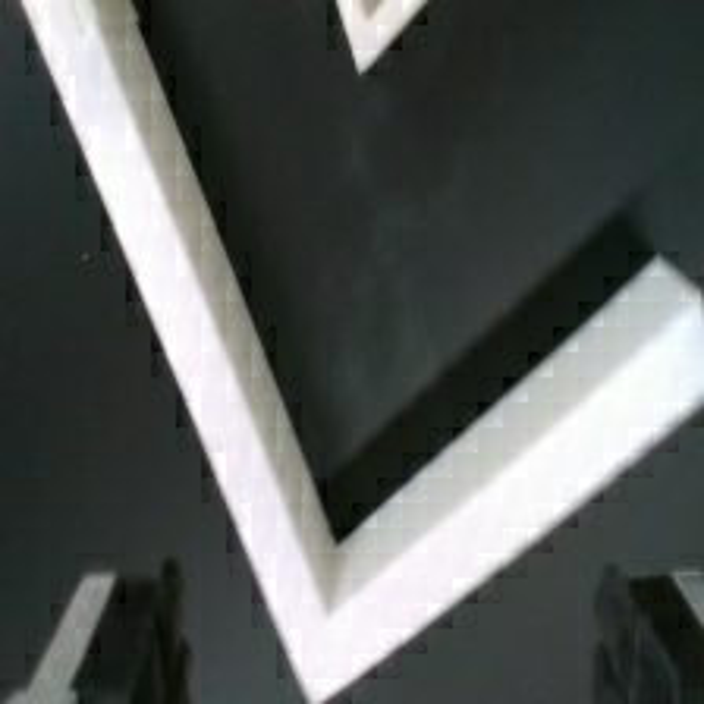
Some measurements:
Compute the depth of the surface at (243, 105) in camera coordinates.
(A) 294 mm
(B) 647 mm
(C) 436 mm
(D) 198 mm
D
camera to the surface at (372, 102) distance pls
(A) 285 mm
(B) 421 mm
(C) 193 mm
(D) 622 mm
C
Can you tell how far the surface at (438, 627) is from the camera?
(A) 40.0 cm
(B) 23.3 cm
B
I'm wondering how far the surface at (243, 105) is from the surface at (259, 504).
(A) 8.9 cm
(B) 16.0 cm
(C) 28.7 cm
A
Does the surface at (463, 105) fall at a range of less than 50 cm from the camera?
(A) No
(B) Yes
B
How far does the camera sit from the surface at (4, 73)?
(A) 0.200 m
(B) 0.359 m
A
